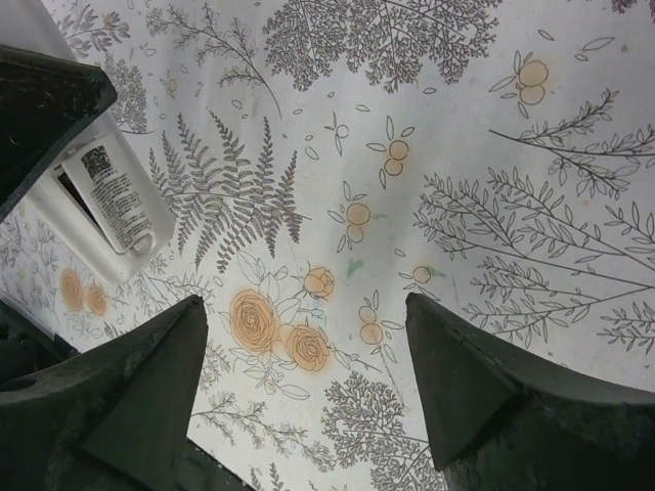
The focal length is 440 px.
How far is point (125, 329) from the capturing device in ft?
1.130

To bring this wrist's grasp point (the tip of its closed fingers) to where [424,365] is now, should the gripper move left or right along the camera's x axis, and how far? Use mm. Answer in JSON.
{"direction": "right", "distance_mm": 35}

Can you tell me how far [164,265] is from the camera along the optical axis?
0.308 metres

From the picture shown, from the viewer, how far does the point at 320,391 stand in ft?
0.812

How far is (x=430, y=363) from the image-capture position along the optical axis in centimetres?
12.1

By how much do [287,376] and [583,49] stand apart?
21.2cm

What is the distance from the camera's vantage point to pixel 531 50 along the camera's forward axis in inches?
6.83

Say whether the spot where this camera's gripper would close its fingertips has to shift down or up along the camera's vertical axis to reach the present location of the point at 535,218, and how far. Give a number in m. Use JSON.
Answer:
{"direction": "up", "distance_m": 0.031}

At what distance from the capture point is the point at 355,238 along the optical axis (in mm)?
224

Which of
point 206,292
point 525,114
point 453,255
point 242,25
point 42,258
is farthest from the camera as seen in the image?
point 42,258

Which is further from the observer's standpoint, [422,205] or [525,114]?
[422,205]

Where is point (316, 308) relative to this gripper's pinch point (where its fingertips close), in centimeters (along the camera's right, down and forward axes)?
(0.1, 1.4, 9.3)

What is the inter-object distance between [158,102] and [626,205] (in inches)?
10.53

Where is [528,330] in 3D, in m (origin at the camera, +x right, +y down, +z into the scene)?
(0.083, 0.035, 0.186)

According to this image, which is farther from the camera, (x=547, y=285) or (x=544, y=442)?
(x=547, y=285)

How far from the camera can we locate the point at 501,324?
0.192 meters

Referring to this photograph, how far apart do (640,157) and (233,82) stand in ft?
0.655

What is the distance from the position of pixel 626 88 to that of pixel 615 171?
0.029 metres

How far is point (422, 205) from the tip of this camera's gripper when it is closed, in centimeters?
8.4

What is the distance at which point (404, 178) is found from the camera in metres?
0.207

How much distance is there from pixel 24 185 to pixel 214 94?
0.146 meters

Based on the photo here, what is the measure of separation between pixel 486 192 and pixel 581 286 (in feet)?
0.169

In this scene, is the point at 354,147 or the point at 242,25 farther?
the point at 242,25

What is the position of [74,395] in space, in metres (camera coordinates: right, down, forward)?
(-0.039, 0.023, 0.066)

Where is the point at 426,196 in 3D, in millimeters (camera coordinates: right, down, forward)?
(44, -22, 203)

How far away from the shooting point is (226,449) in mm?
296

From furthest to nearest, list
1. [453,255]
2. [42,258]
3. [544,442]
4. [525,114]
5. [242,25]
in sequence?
[42,258] > [242,25] > [453,255] > [525,114] > [544,442]
